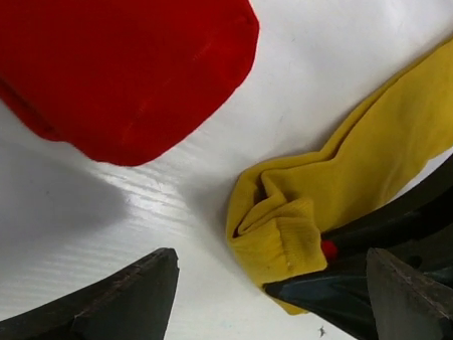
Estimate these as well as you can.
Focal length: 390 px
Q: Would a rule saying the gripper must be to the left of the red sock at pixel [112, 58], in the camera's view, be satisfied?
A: No.
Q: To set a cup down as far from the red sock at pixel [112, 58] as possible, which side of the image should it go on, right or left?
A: Right.
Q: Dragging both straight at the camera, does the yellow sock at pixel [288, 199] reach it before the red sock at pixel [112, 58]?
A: No.
